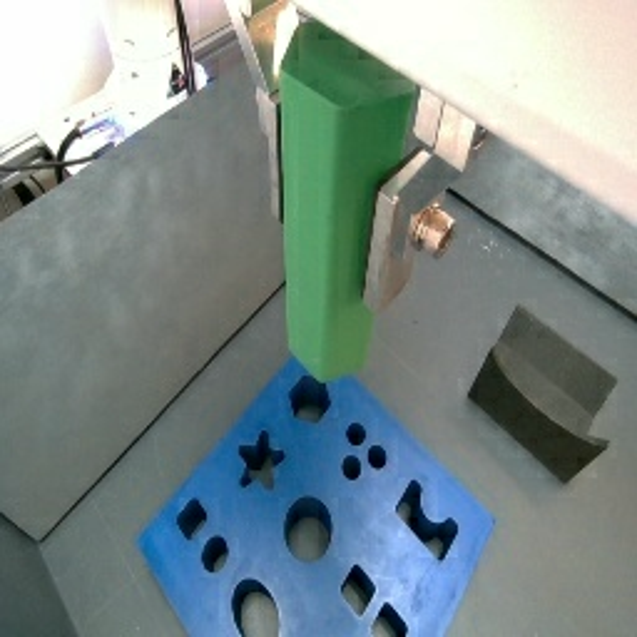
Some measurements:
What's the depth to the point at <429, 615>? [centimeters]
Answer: Estimated at 31.6 centimeters.
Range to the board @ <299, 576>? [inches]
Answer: The board @ <299, 576> sits about 13.0 inches away.
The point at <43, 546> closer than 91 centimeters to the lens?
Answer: Yes.
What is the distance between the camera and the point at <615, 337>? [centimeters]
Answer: Its depth is about 50.2 centimeters.
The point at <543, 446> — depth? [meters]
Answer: 0.412 meters from the camera.
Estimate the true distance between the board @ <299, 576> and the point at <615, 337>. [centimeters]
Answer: Just about 46.5 centimeters.
